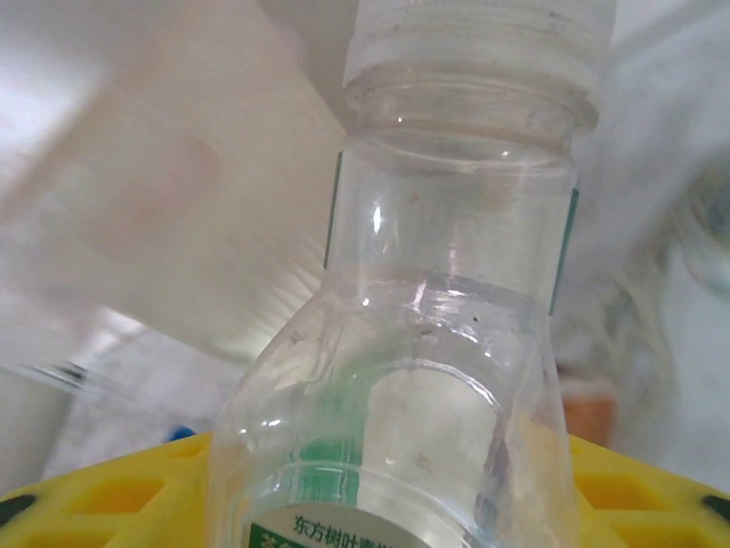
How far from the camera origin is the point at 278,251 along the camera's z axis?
0.31m

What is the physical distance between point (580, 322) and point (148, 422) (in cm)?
56.1

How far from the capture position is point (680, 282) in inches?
12.37

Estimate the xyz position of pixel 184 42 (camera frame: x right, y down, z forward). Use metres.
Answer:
(-0.094, -0.123, 0.233)

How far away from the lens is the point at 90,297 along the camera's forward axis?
10.52 inches

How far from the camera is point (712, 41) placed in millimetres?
417

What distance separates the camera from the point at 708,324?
0.29 m

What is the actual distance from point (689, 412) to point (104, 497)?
0.32 meters

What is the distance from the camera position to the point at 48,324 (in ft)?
0.87

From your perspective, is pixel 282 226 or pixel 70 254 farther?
pixel 282 226

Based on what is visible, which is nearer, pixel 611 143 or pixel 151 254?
pixel 151 254

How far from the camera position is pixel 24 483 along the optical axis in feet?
2.45

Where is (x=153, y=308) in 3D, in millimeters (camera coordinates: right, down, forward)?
(-143, 21, 302)

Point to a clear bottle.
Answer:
(445, 343)

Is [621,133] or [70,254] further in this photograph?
[621,133]

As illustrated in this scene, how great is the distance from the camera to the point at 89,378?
2.650ft

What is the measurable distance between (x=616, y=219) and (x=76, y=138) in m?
0.39

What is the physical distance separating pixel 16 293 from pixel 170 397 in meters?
0.41
